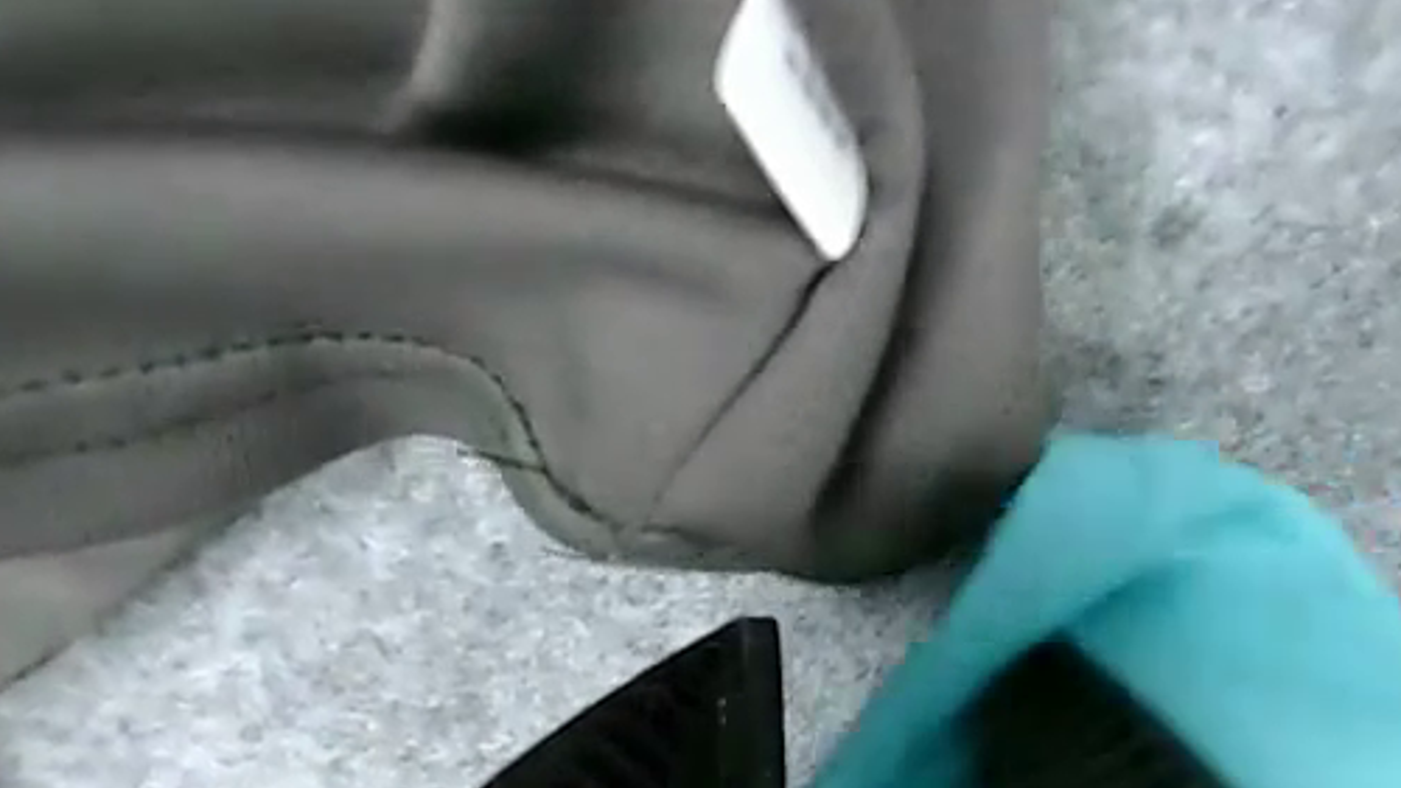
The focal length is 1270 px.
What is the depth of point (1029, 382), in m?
0.11
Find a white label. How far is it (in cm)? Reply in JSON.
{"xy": [791, 96], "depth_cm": 7.6}
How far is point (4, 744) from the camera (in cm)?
14.6
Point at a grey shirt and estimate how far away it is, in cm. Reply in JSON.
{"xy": [385, 158], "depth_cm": 8.2}
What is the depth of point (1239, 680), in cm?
11.8
